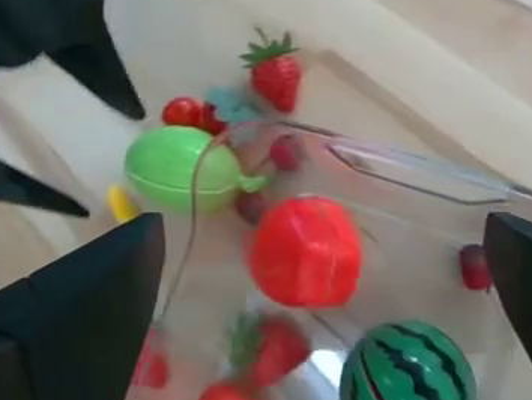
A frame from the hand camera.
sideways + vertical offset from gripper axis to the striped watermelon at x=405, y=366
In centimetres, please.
right by 3.8 centimetres, down by 10.5 centimetres
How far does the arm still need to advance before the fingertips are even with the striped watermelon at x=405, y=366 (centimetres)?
about 6.8 centimetres
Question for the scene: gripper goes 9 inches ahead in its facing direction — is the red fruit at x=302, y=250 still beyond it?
no
